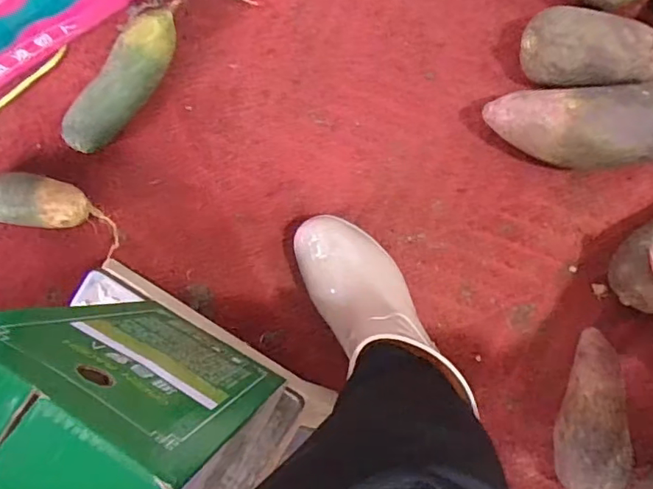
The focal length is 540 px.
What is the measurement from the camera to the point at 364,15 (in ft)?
1.955

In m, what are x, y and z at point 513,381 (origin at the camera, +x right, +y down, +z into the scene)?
(0.195, 0.142, 0.553)

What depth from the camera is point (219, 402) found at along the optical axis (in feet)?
1.064

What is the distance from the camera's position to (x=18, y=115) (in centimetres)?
62.9

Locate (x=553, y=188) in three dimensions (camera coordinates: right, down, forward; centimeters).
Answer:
(23.7, -5.8, 55.8)

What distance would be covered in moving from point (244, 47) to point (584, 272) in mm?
438

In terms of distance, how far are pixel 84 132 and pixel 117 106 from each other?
4.4 centimetres

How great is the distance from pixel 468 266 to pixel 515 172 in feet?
0.363

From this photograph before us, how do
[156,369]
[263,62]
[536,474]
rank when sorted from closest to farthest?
[156,369] → [536,474] → [263,62]

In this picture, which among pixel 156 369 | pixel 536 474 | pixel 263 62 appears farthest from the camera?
pixel 263 62

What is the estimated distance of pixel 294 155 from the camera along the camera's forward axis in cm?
59.4

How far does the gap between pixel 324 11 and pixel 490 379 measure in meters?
0.436

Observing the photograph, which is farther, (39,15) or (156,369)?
(39,15)

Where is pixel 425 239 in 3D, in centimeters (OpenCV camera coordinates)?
(10.5, -0.5, 57.1)

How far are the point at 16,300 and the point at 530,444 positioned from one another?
22.33 inches

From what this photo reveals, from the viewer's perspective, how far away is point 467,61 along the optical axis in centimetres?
58.2

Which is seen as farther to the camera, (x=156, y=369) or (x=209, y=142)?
(x=209, y=142)

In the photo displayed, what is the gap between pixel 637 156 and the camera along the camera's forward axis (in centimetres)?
49.7

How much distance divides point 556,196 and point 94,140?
49.1 cm

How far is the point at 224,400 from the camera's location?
328 millimetres

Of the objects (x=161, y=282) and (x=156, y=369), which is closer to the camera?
(x=156, y=369)

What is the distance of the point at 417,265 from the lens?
0.566 meters

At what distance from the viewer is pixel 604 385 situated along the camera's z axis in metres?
0.489
